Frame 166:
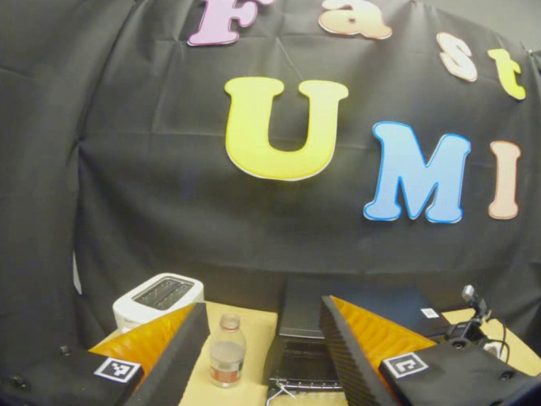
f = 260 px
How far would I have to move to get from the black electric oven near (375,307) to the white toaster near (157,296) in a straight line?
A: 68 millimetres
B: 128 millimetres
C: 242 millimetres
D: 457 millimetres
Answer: D
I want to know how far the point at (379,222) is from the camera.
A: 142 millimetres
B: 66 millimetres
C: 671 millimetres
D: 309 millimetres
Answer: C
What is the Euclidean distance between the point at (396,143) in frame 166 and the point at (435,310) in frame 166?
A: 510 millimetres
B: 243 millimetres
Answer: A
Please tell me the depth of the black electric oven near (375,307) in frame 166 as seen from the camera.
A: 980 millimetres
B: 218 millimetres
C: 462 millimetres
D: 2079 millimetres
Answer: C
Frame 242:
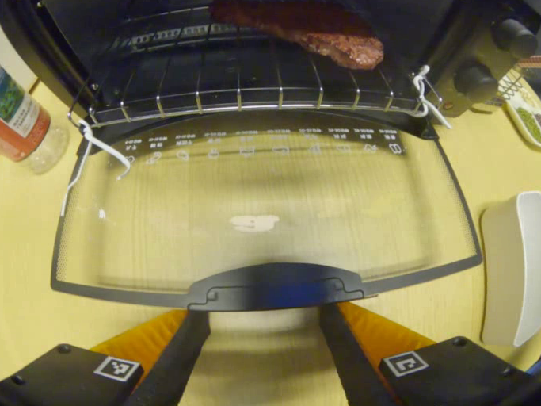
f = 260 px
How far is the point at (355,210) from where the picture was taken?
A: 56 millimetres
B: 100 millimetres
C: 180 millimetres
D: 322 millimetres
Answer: C
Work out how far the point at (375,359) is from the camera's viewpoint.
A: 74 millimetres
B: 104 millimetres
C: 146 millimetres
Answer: A
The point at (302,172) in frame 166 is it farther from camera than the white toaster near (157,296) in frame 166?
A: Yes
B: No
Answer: A
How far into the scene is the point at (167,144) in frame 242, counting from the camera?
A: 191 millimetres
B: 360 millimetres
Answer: A
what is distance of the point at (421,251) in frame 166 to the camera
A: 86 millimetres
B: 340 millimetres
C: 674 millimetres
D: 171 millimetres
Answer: C
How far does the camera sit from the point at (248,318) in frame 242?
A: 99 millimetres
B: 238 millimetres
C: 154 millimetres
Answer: C
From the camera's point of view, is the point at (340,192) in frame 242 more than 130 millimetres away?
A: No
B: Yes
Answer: B
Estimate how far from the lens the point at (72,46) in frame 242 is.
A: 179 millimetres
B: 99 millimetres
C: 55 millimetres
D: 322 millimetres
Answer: B
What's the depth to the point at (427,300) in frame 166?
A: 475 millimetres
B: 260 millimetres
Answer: A
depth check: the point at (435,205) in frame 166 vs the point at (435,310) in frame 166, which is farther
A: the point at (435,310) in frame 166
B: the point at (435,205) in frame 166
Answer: B
